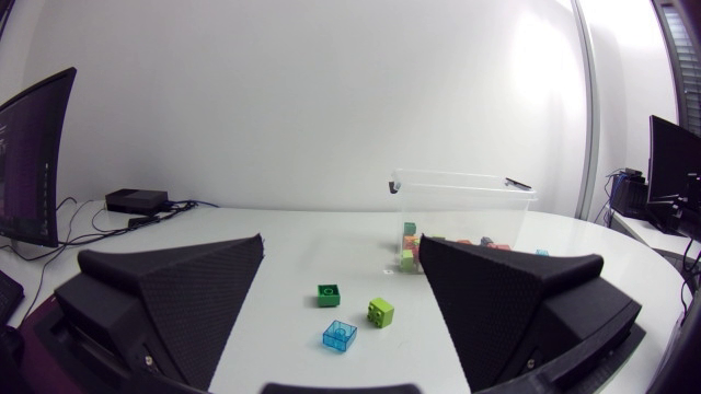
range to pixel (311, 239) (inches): 23
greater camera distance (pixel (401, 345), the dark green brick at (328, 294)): dark green brick at (328, 294)
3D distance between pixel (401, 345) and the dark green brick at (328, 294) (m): 0.13
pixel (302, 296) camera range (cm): 36
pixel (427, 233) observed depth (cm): 42
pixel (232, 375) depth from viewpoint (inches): 7
